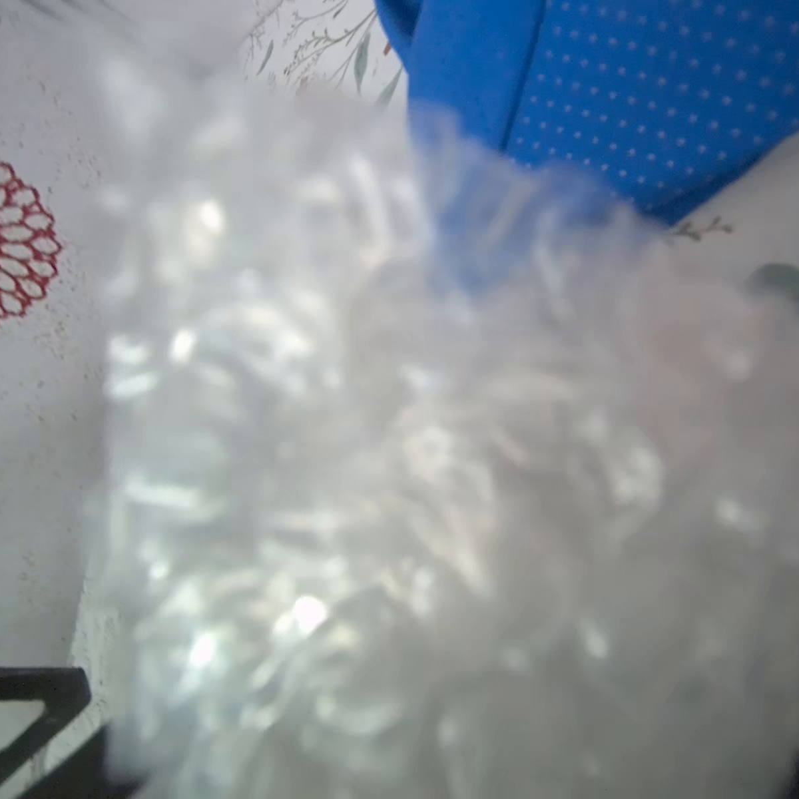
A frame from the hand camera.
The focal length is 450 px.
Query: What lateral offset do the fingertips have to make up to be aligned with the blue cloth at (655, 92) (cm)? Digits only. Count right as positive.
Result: +4.6
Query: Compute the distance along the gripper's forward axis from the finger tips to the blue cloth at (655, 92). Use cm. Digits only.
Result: 5.1
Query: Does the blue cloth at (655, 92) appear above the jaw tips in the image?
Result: yes
